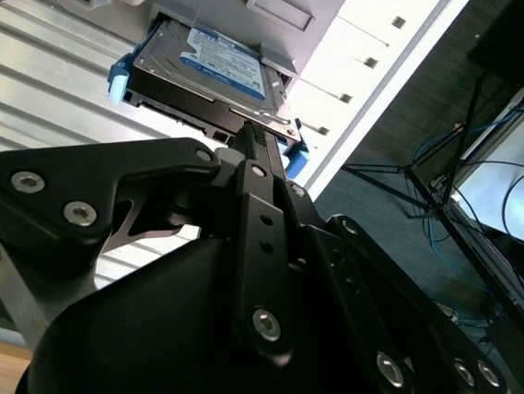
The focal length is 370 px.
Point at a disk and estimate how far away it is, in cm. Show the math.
Location: (212, 66)
Endpoints: (139, 53), (288, 108)
Size in the image = sqrt((288 - 139)**2 + (108 - 53)**2) = 159 px
Physical size ~ 9.8 cm
Distance from the camera = focal length * physical size / size in the image = 370 * 9.8 / 159 = 22.8 cm
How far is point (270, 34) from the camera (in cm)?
31.5
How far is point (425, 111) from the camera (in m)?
1.25
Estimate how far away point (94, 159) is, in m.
0.09
